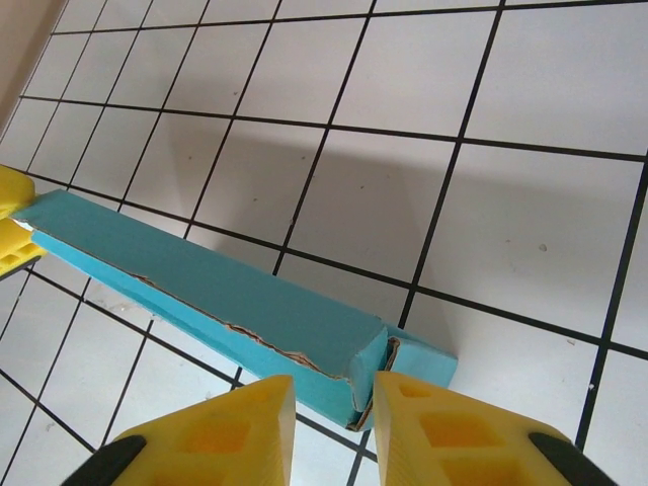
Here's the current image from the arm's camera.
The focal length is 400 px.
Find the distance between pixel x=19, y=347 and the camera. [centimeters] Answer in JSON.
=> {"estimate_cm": 39.8}
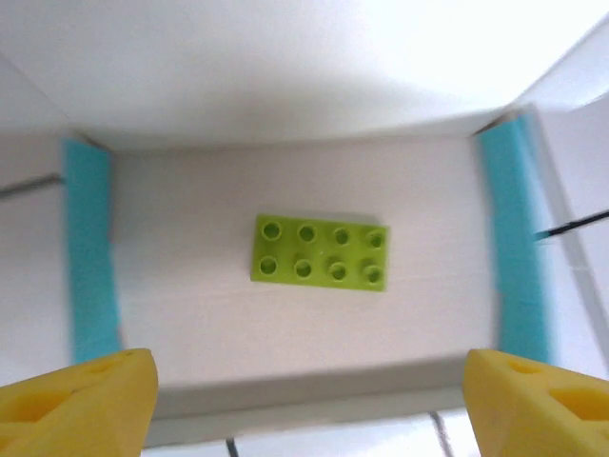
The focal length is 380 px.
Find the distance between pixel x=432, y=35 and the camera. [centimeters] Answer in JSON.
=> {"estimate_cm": 11.9}
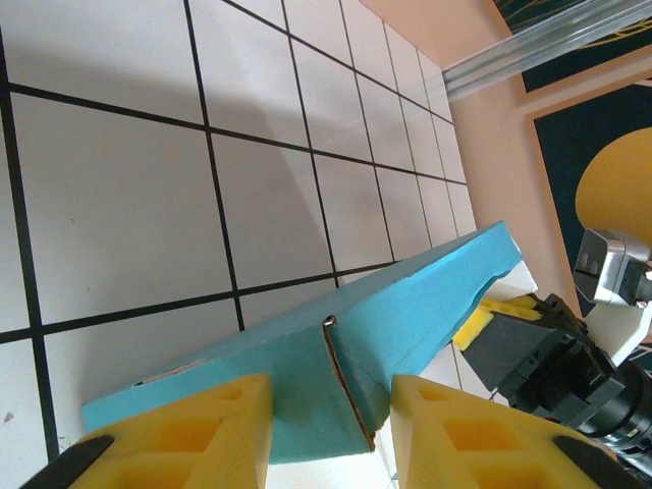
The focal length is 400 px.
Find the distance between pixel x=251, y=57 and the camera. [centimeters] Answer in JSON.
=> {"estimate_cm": 28.5}
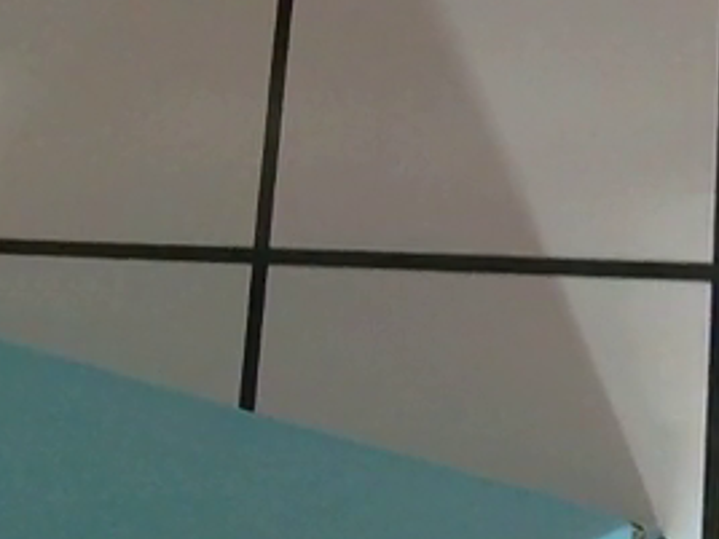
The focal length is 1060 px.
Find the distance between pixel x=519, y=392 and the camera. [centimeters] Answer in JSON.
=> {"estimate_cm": 21.4}
